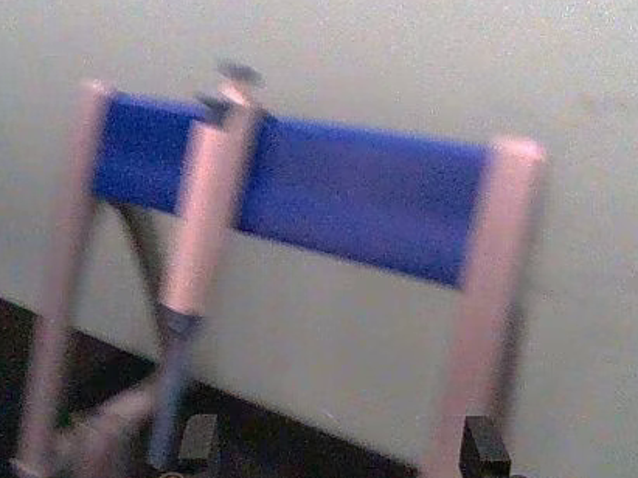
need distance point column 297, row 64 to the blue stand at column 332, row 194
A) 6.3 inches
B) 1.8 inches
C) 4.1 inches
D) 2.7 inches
A)
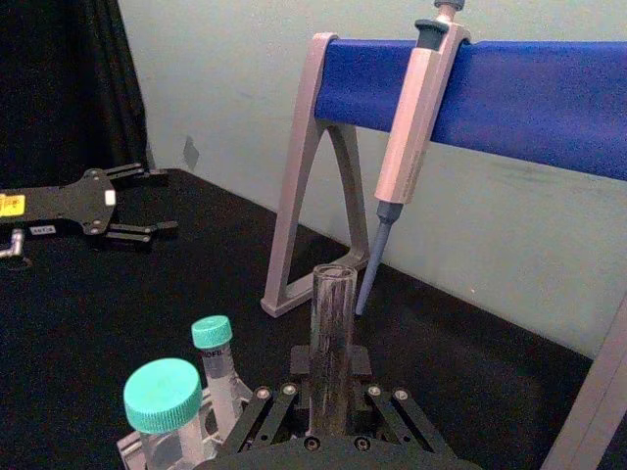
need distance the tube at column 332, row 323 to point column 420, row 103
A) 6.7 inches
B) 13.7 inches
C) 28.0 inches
A)
